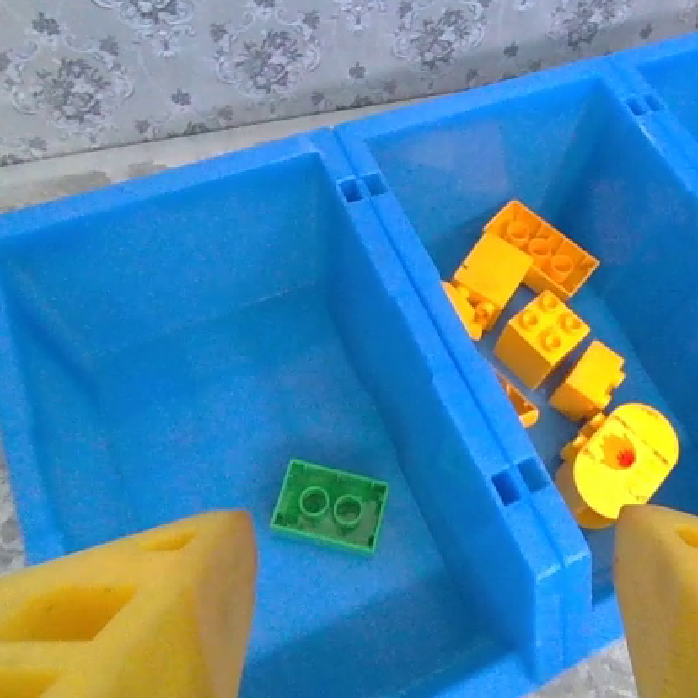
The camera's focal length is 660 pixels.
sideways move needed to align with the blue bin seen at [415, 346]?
0.6 centimetres left
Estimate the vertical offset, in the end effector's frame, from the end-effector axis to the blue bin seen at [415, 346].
5.5 centimetres down
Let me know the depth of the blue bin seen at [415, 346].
25.3 centimetres
